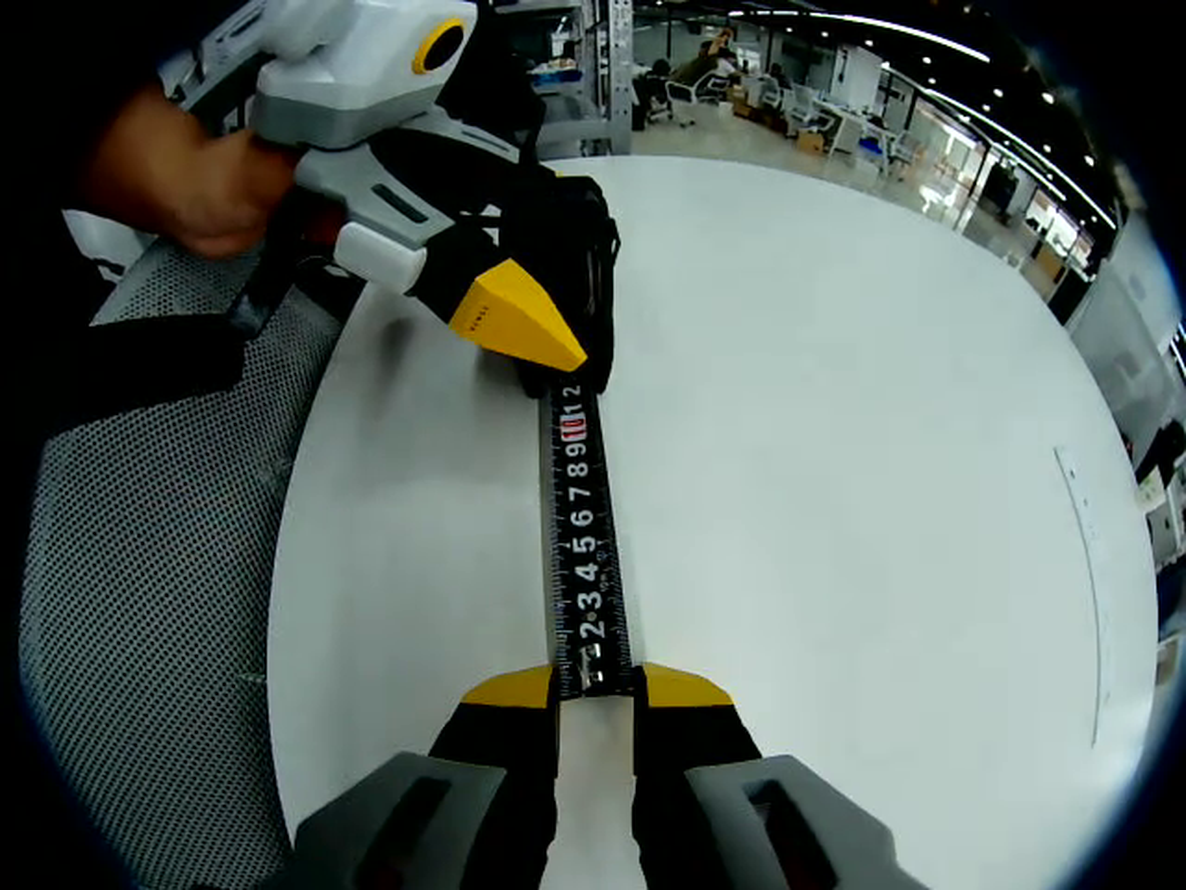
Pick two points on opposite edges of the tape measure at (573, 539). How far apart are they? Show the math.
Actual span ≈ 2.1 cm
Edges: (549, 542), (614, 536)
Span in pixels = √((614 - 549)² + (542 - 536)²) = 65 px
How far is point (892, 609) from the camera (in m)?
0.130
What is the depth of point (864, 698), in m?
0.115
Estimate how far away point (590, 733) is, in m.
0.117
